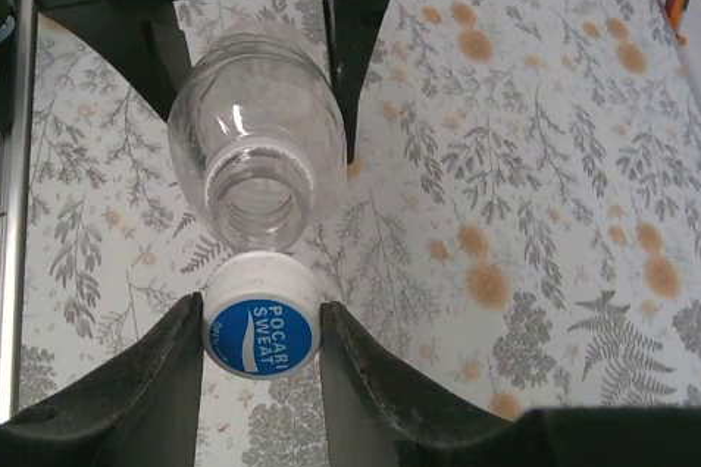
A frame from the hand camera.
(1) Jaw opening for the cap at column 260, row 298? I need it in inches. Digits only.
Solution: 1.1
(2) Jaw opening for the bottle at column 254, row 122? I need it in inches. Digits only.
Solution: 2.4
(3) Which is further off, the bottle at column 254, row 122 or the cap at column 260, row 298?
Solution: bottle
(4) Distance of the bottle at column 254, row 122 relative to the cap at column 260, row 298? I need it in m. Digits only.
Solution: 0.063
